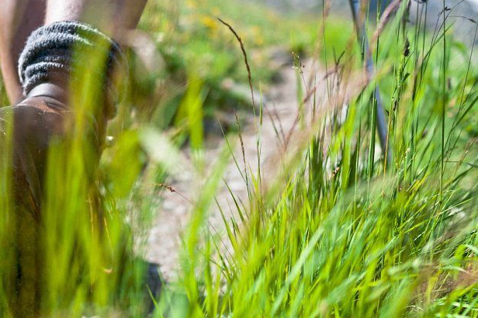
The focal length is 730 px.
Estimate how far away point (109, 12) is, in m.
0.839
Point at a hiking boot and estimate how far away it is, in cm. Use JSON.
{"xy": [1, 213], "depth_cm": 70.7}
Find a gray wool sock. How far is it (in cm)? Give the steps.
Location: (59, 52)
Edge pixels: (17, 70), (104, 34)
Apparent span = √((104 − 17)² + (70 − 34)²) = 94 px
Physical span ≈ 10.5 cm
Distance = focal length × physical span ÷ apparent span = 730 × 10.5 ÷ 94 = 81.5 cm
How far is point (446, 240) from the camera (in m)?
0.722
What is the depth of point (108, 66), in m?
0.827
